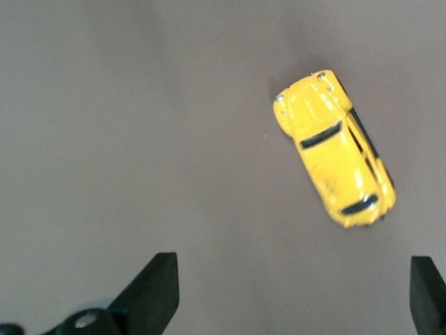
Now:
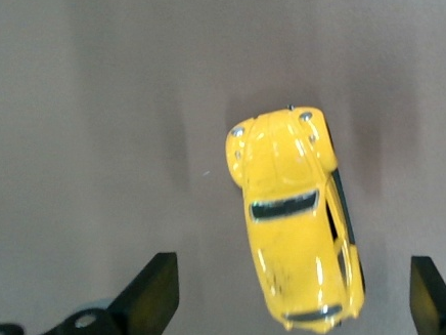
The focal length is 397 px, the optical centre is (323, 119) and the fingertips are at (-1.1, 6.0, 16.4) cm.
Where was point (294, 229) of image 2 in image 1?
[331, 147]
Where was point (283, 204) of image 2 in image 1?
[320, 135]
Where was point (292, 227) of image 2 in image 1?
[329, 147]
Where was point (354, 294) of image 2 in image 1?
[386, 189]
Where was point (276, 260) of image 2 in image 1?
[324, 171]
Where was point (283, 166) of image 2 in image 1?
[315, 111]
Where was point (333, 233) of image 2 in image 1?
[359, 147]
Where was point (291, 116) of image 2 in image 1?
[311, 78]
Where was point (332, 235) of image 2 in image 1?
[358, 148]
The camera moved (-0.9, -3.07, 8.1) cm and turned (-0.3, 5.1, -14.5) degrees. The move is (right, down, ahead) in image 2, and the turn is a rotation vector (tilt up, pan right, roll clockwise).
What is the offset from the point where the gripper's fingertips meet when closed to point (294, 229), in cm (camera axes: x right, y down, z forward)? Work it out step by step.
In image 1: (331, 147)
Lens distortion: small
Without the rotation = (331, 147) rotated by (0.3, -5.1, 14.5) degrees = (289, 142)
Parallax in y = 142 − 229 = -87 px
Pixels from centre = 142 − 119 = 23 px
Depth = (focal length × move down − pixels from centre × move ahead) / parallax = (397 × (-3.07) − 23 × 8.1) / (-87) = (-1218.79 − 186.3) / (-87) = -1405.09 / (-87) = 16.2 cm
Right of the camera = (x − centre x) × depth / focal length = (294 − 323) × 16.2 / 397 = -1.2 cm
Down from the camera = (y − centre y) × depth / focal length = (229 − 119) × 16.2 / 397 = 4.5 cm
From the fingertips = (right, down, depth) − fingertips = (-1.2, 4.5, 16.2) − (-1.1, 6.0, 16.4) = (-0.1, -1.5, -0.2) cm
Between the fingers? maybe
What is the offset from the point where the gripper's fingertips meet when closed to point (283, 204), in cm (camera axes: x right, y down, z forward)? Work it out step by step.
In image 1: (320, 135)
Lens distortion: small
Without the rotation = (320, 135) rotated by (0.3, -5.1, 14.5) degrees = (281, 127)
Parallax in y = 127 − 204 = -77 px
Pixels from centre = 127 − 119 = 8 px
Depth = (focal length × move down − pixels from centre × move ahead) / parallax = (397 × (-3.07) − 8 × 8.1) / (-77) = (-1218.79 − 64.8) / (-77) = -1283.59 / (-77) = 16.7 cm
Right of the camera = (x − centre x) × depth / focal length = (283 − 323) × 16.7 / 397 = -1.7 cm
Down from the camera = (y − centre y) × depth / focal length = (204 − 119) × 16.7 / 397 = 3.6 cm
From the fingertips = (right, down, depth) − fingertips = (-1.7, 3.6, 16.7) − (-1.1, 6.0, 16.4) = (-0.6, -2.4, 0.3) cm
Between the fingers? no
